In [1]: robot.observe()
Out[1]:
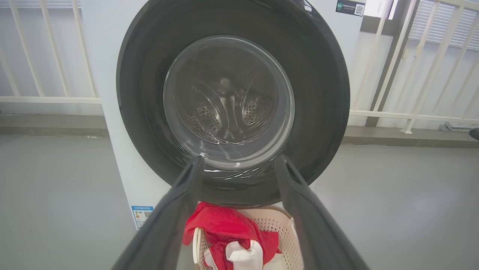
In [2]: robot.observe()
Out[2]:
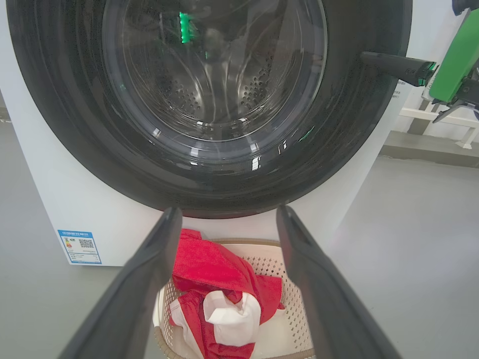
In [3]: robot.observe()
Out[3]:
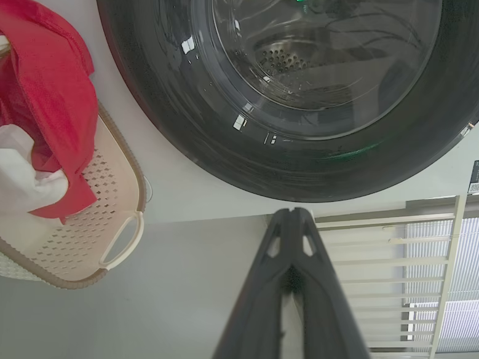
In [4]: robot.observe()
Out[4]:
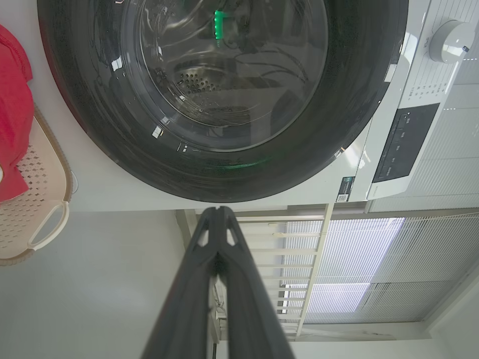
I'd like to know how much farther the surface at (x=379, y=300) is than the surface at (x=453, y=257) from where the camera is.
approx. 339 millimeters
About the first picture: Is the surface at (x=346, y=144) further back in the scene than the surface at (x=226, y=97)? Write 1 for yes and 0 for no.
1
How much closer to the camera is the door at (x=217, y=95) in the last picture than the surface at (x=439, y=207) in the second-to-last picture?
1100 millimeters
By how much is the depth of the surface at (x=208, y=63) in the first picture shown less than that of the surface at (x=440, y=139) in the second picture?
1162 millimeters
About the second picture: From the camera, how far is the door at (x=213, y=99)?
approx. 402 millimeters
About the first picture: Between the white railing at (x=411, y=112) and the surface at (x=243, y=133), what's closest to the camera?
the surface at (x=243, y=133)
